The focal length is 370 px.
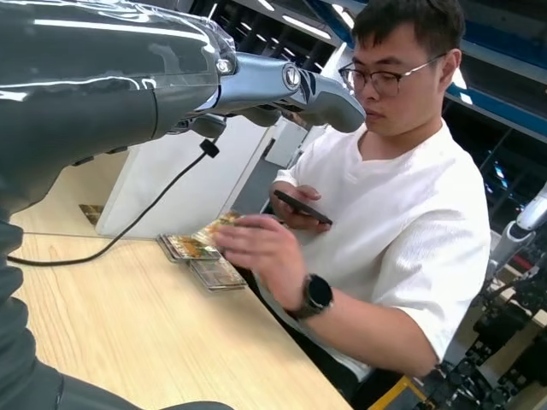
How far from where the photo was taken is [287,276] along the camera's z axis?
48.2 cm

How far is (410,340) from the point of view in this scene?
515 millimetres

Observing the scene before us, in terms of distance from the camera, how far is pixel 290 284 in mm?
483

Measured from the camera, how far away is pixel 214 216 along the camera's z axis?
0.606 metres
